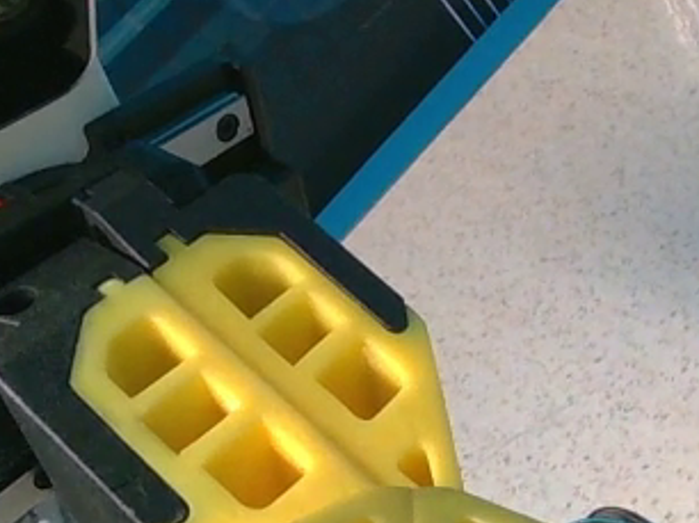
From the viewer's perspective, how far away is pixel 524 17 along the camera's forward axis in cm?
83.4

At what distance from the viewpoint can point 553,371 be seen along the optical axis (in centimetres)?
52.3

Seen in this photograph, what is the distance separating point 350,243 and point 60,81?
0.623 m

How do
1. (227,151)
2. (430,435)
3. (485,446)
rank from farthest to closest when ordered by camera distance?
1. (485,446)
2. (227,151)
3. (430,435)

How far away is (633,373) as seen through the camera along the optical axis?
48.4 centimetres

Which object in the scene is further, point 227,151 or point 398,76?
point 398,76

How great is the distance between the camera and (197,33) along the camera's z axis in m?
0.749

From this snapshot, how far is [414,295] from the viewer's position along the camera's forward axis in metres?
0.655

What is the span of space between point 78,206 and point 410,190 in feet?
2.005

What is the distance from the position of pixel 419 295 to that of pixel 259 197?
0.507 m

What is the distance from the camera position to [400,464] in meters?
0.125

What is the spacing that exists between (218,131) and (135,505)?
0.085 metres

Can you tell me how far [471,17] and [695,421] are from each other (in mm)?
524

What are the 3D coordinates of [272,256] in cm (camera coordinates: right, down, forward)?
(-1.2, -0.1, 14.2)

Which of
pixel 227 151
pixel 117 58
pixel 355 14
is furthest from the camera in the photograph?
pixel 355 14

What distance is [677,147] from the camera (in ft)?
1.882

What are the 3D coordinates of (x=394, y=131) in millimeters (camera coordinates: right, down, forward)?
(43, -126, 854)

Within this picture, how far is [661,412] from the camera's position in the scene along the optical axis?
1.501 ft

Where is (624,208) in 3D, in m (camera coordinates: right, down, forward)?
(0.178, -0.034, 0.568)

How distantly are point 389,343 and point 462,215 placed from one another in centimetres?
55.2

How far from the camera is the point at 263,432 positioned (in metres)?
0.125

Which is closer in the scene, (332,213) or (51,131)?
(51,131)

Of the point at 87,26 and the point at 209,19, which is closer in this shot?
the point at 87,26
